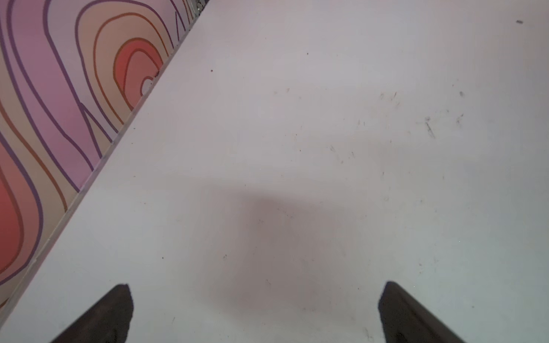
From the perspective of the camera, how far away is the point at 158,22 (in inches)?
14.20

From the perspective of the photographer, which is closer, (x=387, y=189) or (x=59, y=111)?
(x=387, y=189)

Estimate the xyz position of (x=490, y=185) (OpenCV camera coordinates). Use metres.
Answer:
(0.164, 0.009, 0.209)

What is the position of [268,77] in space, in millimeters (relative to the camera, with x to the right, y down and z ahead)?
(-8, -103, 290)

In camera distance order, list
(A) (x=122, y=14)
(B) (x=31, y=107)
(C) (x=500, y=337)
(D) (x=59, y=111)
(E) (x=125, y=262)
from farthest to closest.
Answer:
1. (A) (x=122, y=14)
2. (D) (x=59, y=111)
3. (B) (x=31, y=107)
4. (E) (x=125, y=262)
5. (C) (x=500, y=337)

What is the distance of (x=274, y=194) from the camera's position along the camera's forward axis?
22.1 centimetres

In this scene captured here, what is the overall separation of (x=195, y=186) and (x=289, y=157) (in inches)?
3.62

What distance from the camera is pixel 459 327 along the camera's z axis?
0.170m

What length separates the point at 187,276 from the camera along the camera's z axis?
0.642 ft

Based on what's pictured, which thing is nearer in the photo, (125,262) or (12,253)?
(125,262)

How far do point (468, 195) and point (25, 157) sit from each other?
0.404 metres

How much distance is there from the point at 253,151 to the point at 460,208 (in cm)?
17.0

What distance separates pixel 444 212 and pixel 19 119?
1.264ft

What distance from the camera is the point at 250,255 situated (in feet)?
0.654

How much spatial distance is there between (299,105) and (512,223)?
187 mm

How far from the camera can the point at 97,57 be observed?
282mm

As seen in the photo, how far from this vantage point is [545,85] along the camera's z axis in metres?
0.248

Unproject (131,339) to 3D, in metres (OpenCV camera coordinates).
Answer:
(-0.106, 0.114, 0.179)

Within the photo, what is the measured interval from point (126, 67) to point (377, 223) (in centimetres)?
35.4

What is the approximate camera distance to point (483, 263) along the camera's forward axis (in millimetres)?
185

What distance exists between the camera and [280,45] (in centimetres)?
31.4

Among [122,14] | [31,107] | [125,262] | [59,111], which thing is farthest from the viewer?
[122,14]

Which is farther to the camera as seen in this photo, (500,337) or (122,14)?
(122,14)
